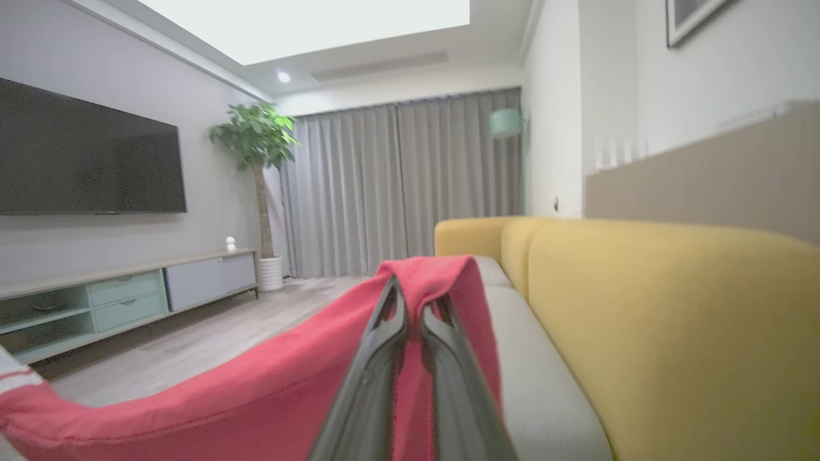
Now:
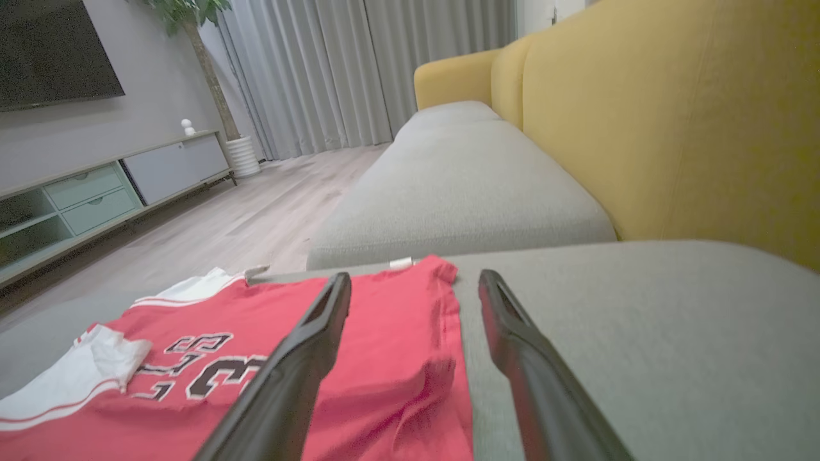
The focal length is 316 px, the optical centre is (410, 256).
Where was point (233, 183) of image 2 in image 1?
[255, 296]
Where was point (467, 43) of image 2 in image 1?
[482, 204]
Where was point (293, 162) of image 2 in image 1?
[314, 283]
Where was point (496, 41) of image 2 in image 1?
[507, 206]
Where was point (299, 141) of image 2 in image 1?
[324, 264]
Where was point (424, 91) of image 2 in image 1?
[443, 243]
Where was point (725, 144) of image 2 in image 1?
[692, 396]
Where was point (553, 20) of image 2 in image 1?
[555, 207]
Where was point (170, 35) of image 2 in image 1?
[239, 170]
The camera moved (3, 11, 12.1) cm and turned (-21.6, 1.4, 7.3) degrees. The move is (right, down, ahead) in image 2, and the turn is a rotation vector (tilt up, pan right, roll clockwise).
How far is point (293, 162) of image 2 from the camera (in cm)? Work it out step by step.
In image 1: (314, 283)
Lens distortion: small
With the camera's turn undone = (314, 283) rotated by (21.6, -1.4, -7.3) degrees = (299, 175)
Parallax in y = 175 - 162 = 13 px
Pixels from centre = 175 - 256 = -81 px
Depth = (focal length × move down - pixels from centre × move ahead) / parallax = (316 × 11 - (-81) × 12.1) / 13 = (3476 - (-980.1)) / 13 = 4456.1 / 13 = 342.8 cm
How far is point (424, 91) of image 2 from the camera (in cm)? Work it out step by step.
In image 1: (443, 243)
Lens distortion: small
With the camera's turn undone = (443, 243) rotated by (21.6, -1.4, -7.3) degrees = (428, 112)
Parallax in y = 112 - 91 = 21 px
Pixels from centre = 112 - 256 = -144 px
Depth = (focal length × move down - pixels from centre × move ahead) / parallax = (316 × 11 - (-144) × 12.1) / 21 = (3476 - (-1742.4)) / 21 = 5218.4 / 21 = 248.5 cm
